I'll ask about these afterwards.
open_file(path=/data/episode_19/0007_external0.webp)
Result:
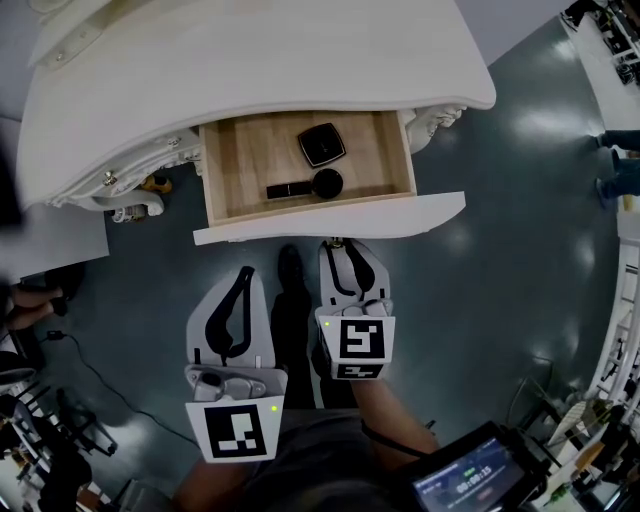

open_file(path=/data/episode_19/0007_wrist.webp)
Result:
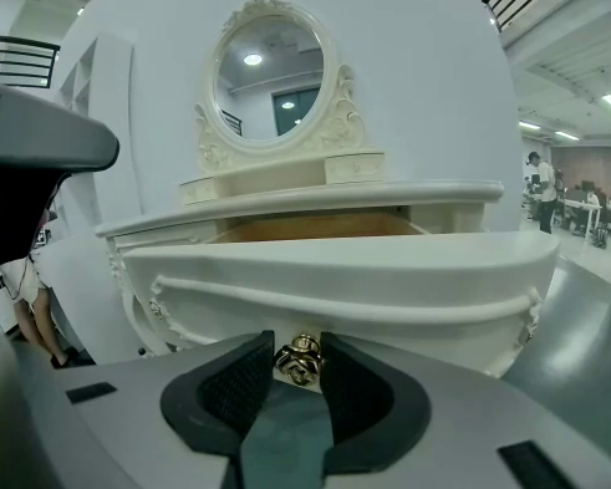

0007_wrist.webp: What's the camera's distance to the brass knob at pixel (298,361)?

3.8 in

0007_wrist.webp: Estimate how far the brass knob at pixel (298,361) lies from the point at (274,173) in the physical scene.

22.6 in

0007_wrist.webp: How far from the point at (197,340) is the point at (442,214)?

12.8 in

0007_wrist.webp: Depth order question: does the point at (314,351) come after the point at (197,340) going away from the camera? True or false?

False

